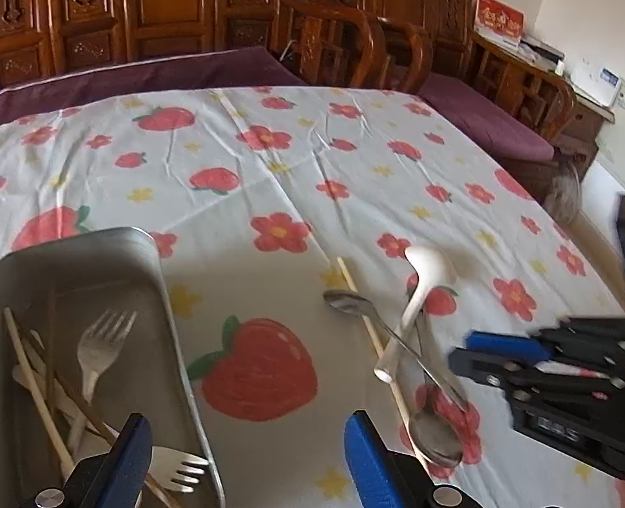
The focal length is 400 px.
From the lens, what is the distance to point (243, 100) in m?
0.555

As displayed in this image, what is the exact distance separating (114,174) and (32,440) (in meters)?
0.285

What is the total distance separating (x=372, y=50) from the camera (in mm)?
712

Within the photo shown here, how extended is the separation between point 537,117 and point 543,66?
46.5 centimetres

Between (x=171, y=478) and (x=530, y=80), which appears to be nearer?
(x=171, y=478)

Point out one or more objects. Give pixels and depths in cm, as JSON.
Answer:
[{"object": "metal tray", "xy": [5, 346], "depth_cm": 19.4}, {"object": "strawberry-print cloth", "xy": [263, 153], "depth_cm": 44.7}]

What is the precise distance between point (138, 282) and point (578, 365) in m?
0.308

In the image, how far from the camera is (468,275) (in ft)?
1.203

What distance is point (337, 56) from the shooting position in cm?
83.7

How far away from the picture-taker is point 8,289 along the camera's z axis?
212mm

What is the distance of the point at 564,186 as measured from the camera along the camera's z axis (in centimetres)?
151.4

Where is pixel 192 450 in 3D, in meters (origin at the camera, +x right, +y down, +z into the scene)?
(-0.067, 0.112, 0.200)

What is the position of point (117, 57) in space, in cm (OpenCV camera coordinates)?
(-53.1, -60.5, 96.0)

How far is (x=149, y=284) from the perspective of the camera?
0.276 metres

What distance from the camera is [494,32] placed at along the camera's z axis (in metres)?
1.388

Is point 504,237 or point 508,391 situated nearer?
point 508,391

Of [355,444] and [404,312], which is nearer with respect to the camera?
[355,444]

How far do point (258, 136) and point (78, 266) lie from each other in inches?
11.55
